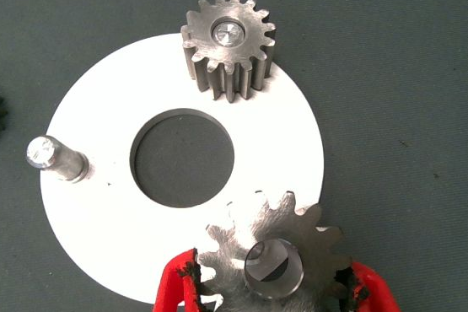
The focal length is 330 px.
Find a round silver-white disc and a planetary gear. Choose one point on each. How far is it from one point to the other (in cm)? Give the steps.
Round silver-white disc: pixel (117, 234), depth ≈ 14.5 cm
Planetary gear: pixel (228, 37), depth ≈ 13.8 cm
Gap across the image ≈ 9.8 cm
Depth gap = 14.5 − 13.8 = 0.7 cm
Straight-line distance = √(gap across the image² + depth gap²) = √(9.8² + 0.7²) = 9.8 cm
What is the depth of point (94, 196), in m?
0.148
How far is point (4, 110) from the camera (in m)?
0.162
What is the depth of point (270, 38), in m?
0.137
